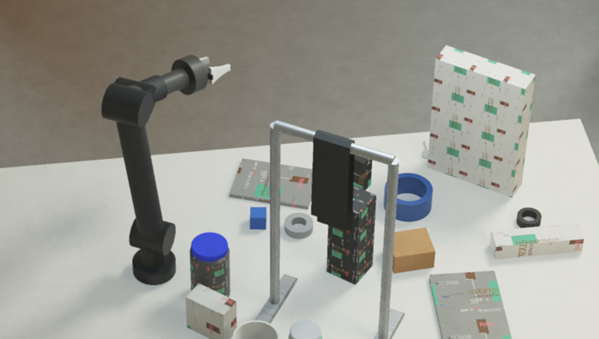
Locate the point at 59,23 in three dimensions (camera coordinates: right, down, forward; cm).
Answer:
(-70.2, -42.7, 541.9)

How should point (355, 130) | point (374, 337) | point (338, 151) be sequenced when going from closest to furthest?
1. point (338, 151)
2. point (374, 337)
3. point (355, 130)

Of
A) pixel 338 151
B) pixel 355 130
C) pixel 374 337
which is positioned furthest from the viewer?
pixel 355 130

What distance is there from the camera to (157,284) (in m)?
3.762

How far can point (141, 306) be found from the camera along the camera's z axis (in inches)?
146.58

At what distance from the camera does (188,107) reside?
5142mm

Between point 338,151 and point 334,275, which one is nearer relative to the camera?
point 338,151

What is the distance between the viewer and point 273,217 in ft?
11.659

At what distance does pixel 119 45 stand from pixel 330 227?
179.8cm

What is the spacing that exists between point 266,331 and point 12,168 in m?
0.774

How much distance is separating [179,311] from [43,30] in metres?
1.884

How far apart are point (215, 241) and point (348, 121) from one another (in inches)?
59.17

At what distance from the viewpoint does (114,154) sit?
499.3 cm

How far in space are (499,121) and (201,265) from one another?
707mm

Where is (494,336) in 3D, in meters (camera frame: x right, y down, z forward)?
(0.384, 0.330, 3.658)

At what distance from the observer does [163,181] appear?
400.1cm

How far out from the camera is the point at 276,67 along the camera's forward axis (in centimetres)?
527.9

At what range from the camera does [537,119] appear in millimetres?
5122

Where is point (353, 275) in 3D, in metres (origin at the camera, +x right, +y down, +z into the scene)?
(0.110, 0.216, 3.759)

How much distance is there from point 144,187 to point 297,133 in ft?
1.176

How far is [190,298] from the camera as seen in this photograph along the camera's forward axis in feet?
11.874

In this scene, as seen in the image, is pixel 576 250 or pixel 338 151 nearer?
pixel 338 151
